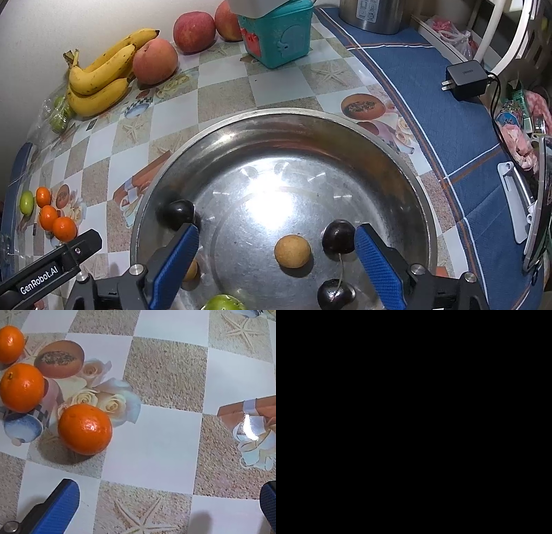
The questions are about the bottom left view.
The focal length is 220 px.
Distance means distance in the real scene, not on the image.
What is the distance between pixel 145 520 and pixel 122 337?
0.151 metres

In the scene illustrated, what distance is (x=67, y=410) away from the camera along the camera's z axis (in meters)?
0.135

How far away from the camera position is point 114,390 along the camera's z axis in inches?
6.71

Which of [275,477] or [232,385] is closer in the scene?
[275,477]

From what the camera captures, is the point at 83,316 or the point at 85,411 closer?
the point at 85,411

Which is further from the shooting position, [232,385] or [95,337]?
[95,337]

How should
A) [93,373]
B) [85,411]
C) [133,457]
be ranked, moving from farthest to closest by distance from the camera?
1. [93,373]
2. [133,457]
3. [85,411]

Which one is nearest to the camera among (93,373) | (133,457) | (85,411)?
(85,411)

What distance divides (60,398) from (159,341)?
9.7 centimetres

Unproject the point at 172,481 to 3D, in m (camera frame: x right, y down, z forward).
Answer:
(0.023, 0.042, 0.147)

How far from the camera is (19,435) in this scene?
0.543ft

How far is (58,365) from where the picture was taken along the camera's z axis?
0.182 meters

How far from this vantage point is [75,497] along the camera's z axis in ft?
0.366

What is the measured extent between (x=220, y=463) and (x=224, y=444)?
0.048ft

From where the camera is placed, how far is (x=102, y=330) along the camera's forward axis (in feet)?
0.617

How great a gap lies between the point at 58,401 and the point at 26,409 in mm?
28

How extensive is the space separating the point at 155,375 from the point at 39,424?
0.342ft

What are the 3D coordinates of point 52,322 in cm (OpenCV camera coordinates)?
(-9.2, -10.1, 19.8)

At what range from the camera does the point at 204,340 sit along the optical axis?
17.7 centimetres

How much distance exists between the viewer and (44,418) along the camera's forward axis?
169 mm

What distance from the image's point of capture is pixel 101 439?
0.442ft

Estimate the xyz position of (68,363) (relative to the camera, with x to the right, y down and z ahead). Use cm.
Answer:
(-6.3, -5.1, 18.2)

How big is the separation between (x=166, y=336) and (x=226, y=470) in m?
0.122
